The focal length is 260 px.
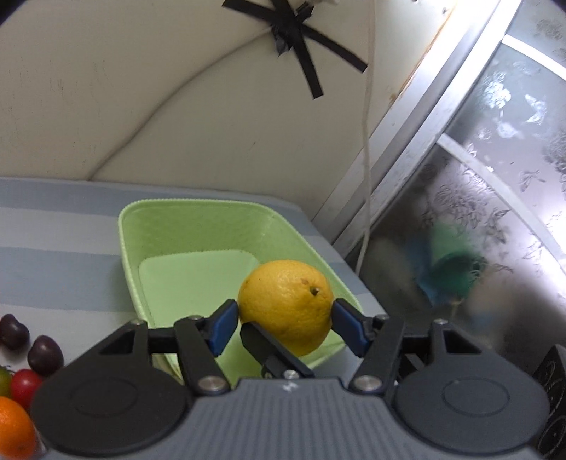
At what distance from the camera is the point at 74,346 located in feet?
0.41

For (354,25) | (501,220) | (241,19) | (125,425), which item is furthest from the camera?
(501,220)

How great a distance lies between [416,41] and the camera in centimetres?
31.2

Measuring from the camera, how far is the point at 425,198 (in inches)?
16.96

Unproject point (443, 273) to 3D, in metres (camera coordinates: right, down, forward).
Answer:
(0.275, 0.053, 0.412)

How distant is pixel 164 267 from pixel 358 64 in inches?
14.60

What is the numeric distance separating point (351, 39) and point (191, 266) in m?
0.36

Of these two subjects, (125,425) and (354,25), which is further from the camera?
(354,25)

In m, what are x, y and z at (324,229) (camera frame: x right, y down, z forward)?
(0.073, -0.029, 0.543)

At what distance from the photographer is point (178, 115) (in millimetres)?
260

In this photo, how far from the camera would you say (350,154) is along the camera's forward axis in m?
0.45

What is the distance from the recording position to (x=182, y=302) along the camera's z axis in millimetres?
210

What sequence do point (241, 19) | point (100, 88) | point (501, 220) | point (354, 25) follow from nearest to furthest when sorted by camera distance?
point (100, 88) → point (241, 19) → point (354, 25) → point (501, 220)

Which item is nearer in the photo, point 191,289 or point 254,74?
point 191,289

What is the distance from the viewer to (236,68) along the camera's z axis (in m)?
0.25

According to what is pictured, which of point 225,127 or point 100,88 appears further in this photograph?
point 225,127

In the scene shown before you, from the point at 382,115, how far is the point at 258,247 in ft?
1.09

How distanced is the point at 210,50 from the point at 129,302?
26.3cm

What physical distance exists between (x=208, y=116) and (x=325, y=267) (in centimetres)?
22.1

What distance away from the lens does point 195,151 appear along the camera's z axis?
0.31 metres

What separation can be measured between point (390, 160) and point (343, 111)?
13.3 centimetres

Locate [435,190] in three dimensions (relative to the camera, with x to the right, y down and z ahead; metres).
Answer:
(0.262, -0.096, 0.412)

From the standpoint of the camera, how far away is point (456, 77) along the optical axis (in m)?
0.34
